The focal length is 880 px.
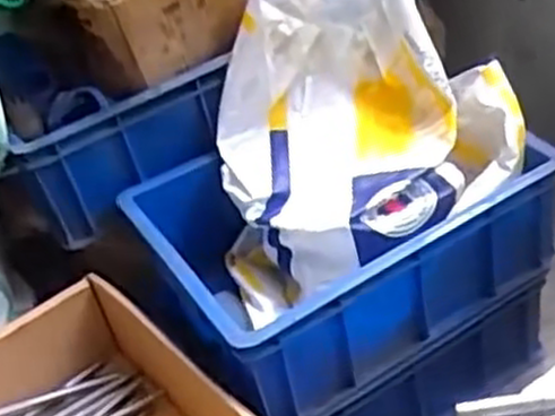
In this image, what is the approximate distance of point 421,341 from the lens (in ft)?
2.936

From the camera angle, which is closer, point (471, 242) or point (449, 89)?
point (471, 242)

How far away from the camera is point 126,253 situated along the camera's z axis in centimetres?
106.5

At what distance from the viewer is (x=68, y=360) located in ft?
3.169

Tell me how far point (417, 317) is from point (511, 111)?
0.234 meters

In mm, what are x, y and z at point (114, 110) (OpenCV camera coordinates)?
(-165, -101, 929)

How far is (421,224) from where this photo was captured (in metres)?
0.882

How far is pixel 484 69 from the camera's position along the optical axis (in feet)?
3.048

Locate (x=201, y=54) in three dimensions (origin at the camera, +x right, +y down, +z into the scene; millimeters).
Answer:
(-81, -168, 975)

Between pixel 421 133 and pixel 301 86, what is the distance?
149 millimetres

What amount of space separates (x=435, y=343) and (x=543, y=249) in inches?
6.17

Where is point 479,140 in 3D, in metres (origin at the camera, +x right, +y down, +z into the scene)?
(0.216, -0.072, 0.916)

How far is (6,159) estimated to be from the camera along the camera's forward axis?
902mm

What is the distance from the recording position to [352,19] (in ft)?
3.297

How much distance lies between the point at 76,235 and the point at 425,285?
386mm

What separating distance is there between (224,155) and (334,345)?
26.9cm

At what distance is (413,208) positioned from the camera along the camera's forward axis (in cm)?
89.3

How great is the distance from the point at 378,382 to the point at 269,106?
12.79 inches

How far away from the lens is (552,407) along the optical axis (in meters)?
0.458
